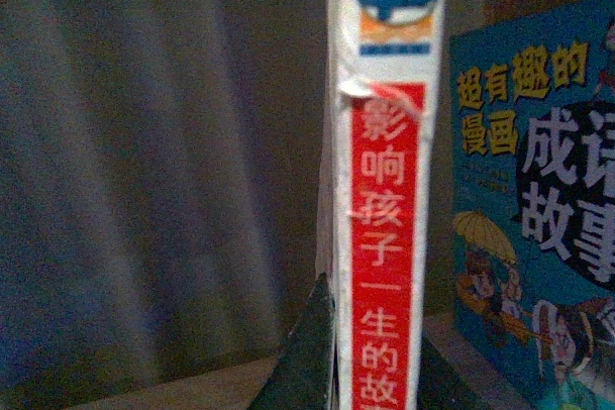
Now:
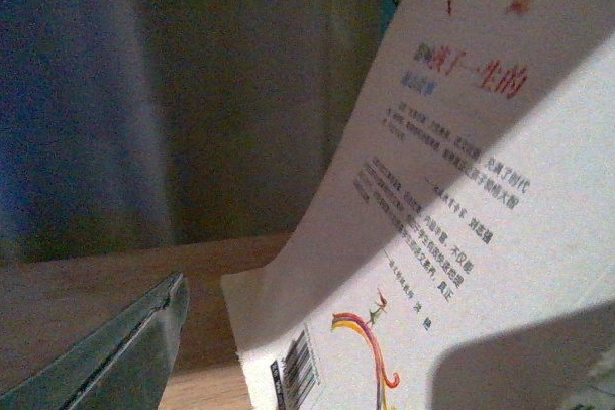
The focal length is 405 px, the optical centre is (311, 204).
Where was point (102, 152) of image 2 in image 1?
[223, 274]
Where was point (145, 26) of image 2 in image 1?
[255, 173]
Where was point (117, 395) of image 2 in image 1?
on the gripper
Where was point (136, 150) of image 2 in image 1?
[249, 268]
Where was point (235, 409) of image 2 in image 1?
out of view
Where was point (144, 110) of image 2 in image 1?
[255, 236]
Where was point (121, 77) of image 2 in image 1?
[237, 213]
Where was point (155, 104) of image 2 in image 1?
[263, 230]
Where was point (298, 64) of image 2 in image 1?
hidden
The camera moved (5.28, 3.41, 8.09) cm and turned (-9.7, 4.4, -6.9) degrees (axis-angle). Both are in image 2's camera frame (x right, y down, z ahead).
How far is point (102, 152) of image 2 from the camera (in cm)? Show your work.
In image 1: (223, 274)
Lens distortion: small
Without the rotation = (223, 274) rotated by (9.7, -4.4, 6.9) degrees = (187, 193)
Shift in x = 187 - 102 = 85 px
Pixels from centre = 187 - 311 = -124 px
Depth = (focal length × move right - pixels from centre × move ahead) / shift = (405 × 5.28 - (-124) × 8.09) / 85 = (2138.4 - (-1003.16)) / 85 = 3141.56 / 85 = 37.0 cm
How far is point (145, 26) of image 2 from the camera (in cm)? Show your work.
In image 1: (255, 173)
Lens distortion: small
Without the rotation = (255, 173) rotated by (9.7, -4.4, 6.9) degrees = (229, 93)
Shift in x = 229 - 145 = 84 px
Pixels from centre = 229 - 311 = -82 px
Depth = (focal length × move right - pixels from centre × move ahead) / shift = (405 × 5.28 - (-82) × 8.09) / 84 = (2138.4 - (-663.38)) / 84 = 2801.78 / 84 = 33.4 cm
